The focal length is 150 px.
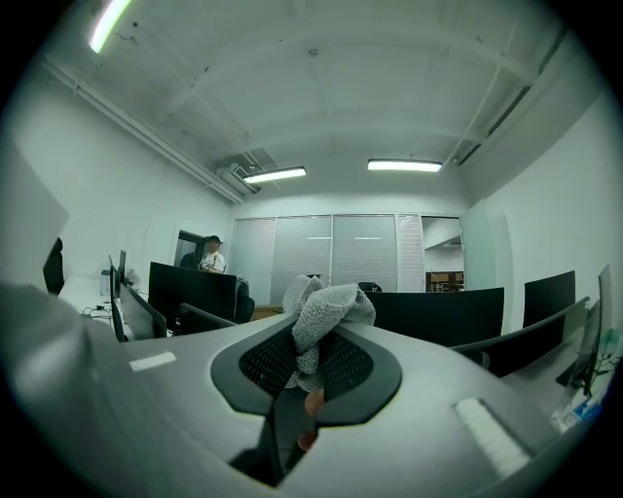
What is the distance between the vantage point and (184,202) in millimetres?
2278

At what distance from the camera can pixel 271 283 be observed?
9.097 ft

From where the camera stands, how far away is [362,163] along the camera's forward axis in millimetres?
2807

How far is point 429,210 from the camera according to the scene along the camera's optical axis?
231.0cm

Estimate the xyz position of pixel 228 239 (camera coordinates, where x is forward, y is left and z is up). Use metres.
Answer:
(3.271, 2.020, 0.062)

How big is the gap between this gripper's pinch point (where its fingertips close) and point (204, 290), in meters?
0.803

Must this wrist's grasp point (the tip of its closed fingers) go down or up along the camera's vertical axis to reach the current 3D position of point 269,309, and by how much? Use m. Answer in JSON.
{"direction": "down", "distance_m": 1.023}

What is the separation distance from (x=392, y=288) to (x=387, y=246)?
2.366 ft

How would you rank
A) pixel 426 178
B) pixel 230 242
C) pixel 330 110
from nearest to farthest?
pixel 330 110, pixel 426 178, pixel 230 242

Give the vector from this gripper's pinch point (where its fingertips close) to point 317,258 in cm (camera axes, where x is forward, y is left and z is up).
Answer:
(255.2, -11.5, -23.7)

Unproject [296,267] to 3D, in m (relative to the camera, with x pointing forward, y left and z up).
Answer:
(2.719, 0.291, -0.482)

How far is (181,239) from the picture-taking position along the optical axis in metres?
2.485

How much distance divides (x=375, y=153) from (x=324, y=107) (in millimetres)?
1412

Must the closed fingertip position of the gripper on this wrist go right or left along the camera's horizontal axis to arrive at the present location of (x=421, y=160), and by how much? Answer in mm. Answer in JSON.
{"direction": "right", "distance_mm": 1598}

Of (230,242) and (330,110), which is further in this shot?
(230,242)

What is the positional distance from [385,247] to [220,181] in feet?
11.312

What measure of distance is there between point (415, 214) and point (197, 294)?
315.9 cm

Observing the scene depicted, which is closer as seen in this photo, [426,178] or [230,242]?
[426,178]

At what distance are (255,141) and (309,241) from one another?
83.85 inches

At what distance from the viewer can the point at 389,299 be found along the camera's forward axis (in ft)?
1.435

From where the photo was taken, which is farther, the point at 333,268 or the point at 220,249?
the point at 220,249

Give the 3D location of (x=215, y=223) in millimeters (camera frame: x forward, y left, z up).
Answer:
(3061, 2248, 447)

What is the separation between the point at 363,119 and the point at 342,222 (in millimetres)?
1785

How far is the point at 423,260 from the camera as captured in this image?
2.177 metres

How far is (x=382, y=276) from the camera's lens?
2313 millimetres

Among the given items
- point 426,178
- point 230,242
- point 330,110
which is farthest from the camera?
point 230,242

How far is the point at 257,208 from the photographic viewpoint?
3.241 m
